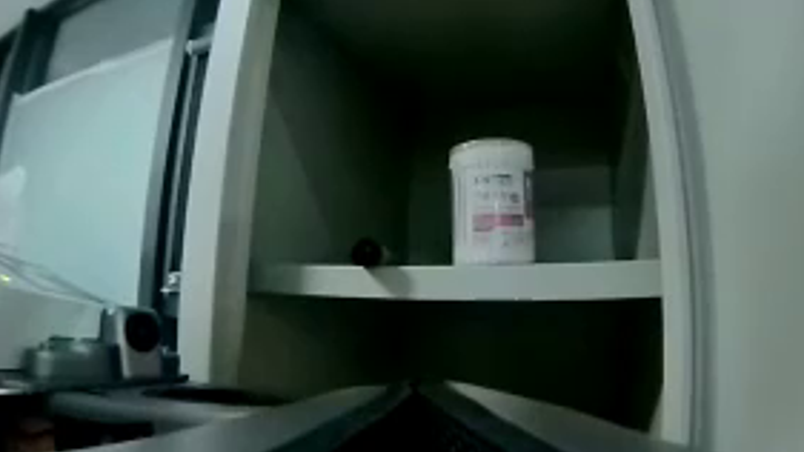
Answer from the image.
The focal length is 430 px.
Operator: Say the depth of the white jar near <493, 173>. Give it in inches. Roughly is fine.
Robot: Close to 10 in.
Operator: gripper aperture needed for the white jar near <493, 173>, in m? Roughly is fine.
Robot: 0.05 m, roughly.
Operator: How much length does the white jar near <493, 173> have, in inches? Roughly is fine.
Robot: It comes to about 3 in.
